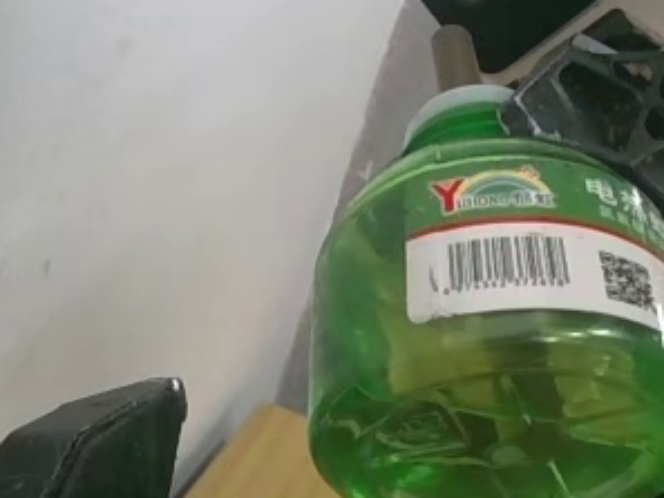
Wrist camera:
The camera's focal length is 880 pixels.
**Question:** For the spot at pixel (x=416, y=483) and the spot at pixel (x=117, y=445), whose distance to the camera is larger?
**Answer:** The spot at pixel (x=416, y=483).

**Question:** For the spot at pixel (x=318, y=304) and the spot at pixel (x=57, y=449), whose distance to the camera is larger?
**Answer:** The spot at pixel (x=318, y=304).

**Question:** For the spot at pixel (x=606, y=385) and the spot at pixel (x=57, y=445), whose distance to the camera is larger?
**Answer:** The spot at pixel (x=606, y=385).

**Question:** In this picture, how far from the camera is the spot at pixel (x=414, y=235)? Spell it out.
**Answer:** Eleven centimetres.

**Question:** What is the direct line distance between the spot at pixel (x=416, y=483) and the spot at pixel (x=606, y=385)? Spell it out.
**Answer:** Three centimetres.

